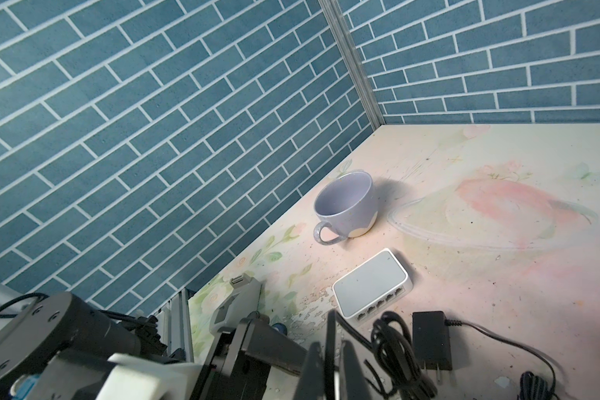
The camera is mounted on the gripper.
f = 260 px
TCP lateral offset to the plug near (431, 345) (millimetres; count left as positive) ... -110
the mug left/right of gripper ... right
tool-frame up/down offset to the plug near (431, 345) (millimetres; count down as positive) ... 156
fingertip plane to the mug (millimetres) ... 327
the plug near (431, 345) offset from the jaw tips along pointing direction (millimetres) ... 119
